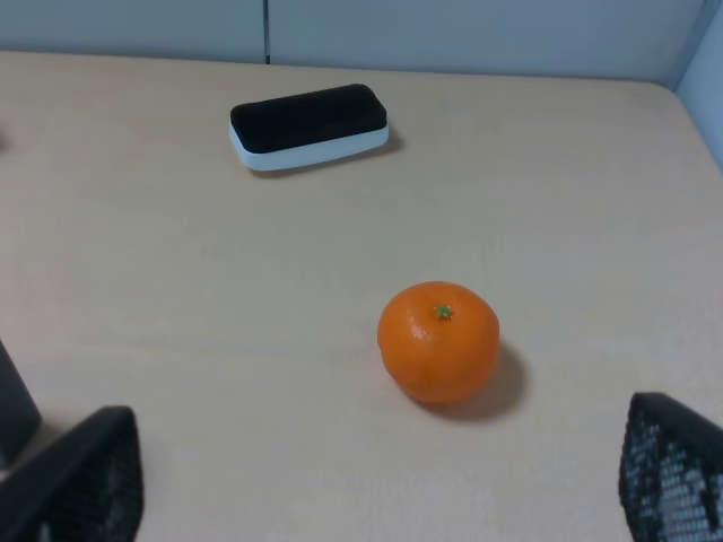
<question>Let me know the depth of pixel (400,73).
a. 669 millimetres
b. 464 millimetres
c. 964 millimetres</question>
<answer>a</answer>
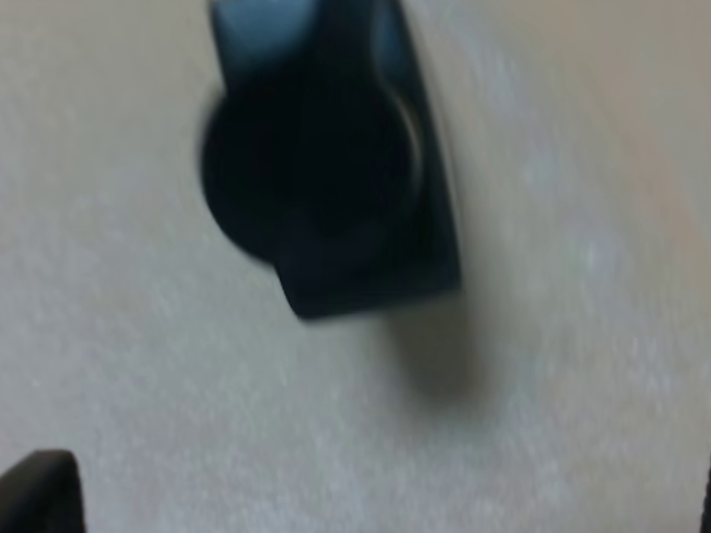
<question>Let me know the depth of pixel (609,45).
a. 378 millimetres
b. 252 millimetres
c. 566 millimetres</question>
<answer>b</answer>
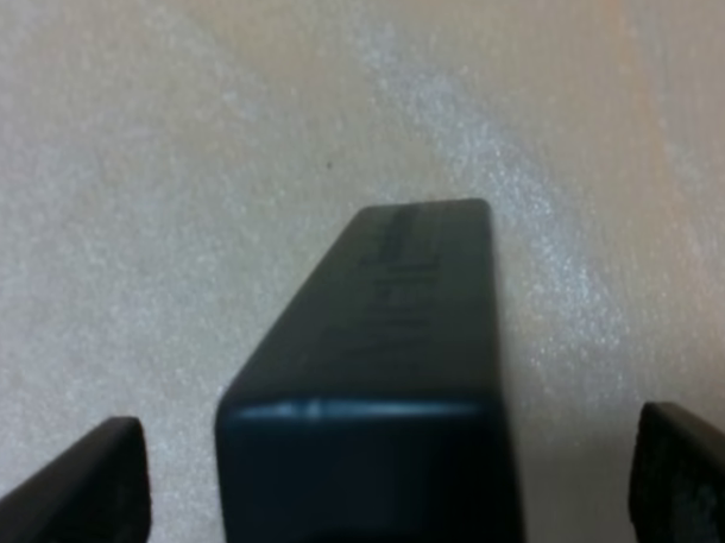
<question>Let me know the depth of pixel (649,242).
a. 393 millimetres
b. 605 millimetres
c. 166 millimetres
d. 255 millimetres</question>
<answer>c</answer>
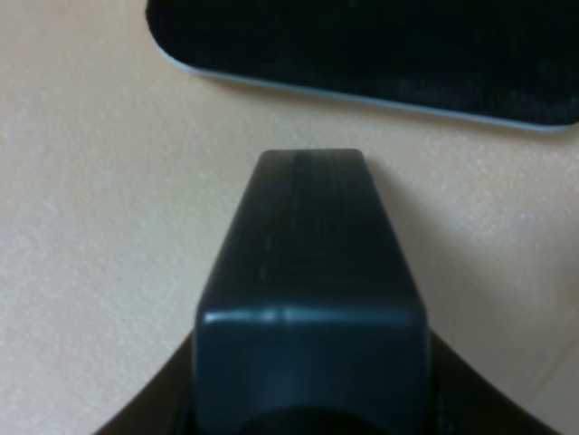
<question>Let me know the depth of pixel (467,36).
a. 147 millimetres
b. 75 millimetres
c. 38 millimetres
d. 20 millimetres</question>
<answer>a</answer>
